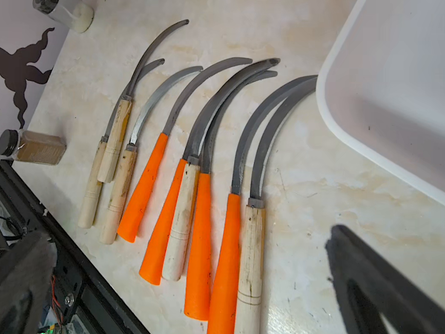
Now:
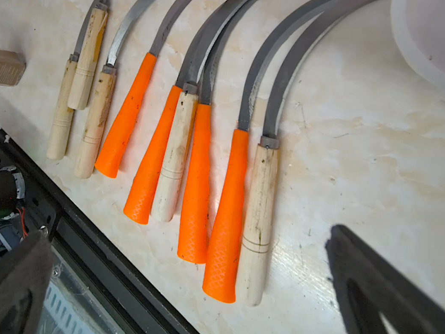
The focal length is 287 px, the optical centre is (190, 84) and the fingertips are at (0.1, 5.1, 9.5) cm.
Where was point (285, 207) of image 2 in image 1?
[273, 263]
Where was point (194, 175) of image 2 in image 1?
[197, 236]
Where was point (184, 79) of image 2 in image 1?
[188, 153]
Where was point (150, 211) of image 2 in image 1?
[161, 271]
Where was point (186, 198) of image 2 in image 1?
[191, 258]
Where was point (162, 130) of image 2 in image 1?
[172, 197]
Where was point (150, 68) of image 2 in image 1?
[163, 145]
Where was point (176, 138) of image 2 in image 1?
[182, 203]
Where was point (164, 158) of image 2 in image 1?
[172, 221]
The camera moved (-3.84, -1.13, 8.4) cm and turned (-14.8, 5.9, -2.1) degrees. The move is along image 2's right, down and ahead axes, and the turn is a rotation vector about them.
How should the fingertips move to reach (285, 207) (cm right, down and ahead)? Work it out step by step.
In image 1: (273, 263)
Lens distortion: small
Corrected for the turn = (273, 263) rotated by (14.8, -5.9, 2.1) degrees = (230, 172)
Shift in x = 230 - 285 = -55 px
Pixels from centre = 230 - 190 = 40 px
Depth = (focal length * move right - pixels from centre * move ahead) / shift = (287 * (-3.84) - 40 * 8.4) / (-55) = (-1102.08 - 336) / (-55) = -1438.08 / (-55) = 26.1 cm
Right of the camera ≈ 8.7 cm
Down from the camera ≈ 10.5 cm
Offset = (right, down, depth) - fingertips = (8.7, 10.5, 26.1) - (0.1, 5.1, 9.5) = (8.6, 5.4, 16.6) cm
Between the fingers? no
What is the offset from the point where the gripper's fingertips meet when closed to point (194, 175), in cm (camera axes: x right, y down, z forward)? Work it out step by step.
In image 1: (197, 236)
Lens distortion: small
Corrected for the turn = (197, 236) rotated by (14.8, -5.9, 2.1) degrees = (164, 151)
Shift in x = 164 - 194 = -30 px
Pixels from centre = 164 - 190 = -26 px
Depth = (focal length * move right - pixels from centre * move ahead) / shift = (287 * (-3.84) - (-26) * 8.4) / (-30) = (-1102.08 - (-218.4)) / (-30) = -883.68 / (-30) = 29.5 cm
Right of the camera ≈ 0.4 cm
Down from the camera ≈ 8.6 cm
Offset = (right, down, depth) - fingertips = (0.4, 8.6, 29.5) - (0.1, 5.1, 9.5) = (0.3, 3.5, 20.0) cm
Between the fingers? no
